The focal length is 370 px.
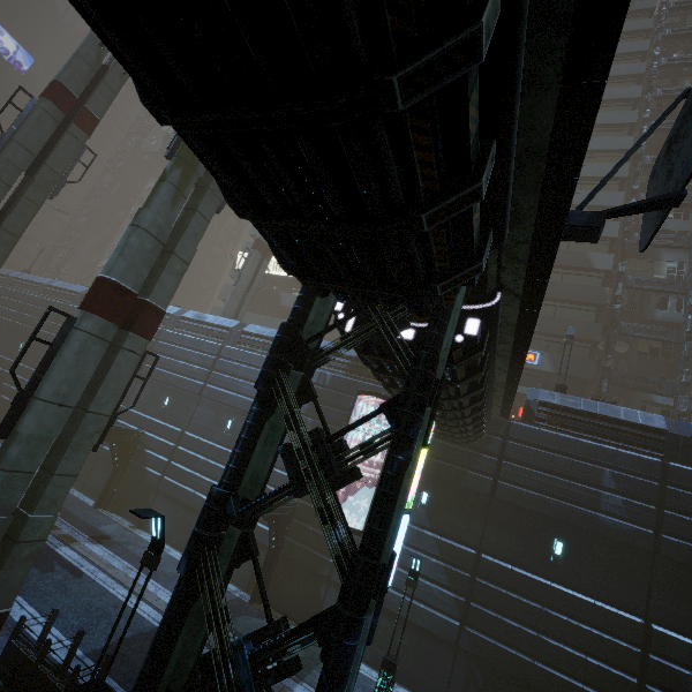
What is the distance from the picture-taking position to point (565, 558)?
48.7 ft

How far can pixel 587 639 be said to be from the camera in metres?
13.6

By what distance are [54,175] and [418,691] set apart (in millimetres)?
27958

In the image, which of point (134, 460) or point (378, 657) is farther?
point (134, 460)

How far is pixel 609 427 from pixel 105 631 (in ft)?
69.1

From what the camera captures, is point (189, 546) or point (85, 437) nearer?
point (189, 546)

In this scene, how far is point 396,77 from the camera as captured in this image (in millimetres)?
2472

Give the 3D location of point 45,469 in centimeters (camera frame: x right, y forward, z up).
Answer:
(-837, 1035, -346)

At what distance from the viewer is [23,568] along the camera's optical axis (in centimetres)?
993

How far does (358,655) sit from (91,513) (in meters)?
22.6

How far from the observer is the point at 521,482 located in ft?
53.1

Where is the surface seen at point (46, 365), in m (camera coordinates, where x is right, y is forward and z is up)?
(-7.84, 9.77, -0.50)

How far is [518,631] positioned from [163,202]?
20.2 metres

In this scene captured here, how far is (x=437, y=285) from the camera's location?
4773 mm

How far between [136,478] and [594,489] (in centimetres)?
2484

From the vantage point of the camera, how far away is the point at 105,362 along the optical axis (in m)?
11.1

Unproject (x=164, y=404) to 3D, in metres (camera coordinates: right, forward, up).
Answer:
(-12.14, 24.80, -3.91)

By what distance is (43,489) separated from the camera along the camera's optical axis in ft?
33.2

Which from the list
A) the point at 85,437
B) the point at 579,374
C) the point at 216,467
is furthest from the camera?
the point at 579,374

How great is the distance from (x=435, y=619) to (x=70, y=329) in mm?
17211

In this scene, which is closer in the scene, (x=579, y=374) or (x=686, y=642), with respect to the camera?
(x=686, y=642)

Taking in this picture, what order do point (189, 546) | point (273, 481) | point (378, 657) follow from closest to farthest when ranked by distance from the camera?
point (189, 546) → point (378, 657) → point (273, 481)

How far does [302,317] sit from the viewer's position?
6921mm
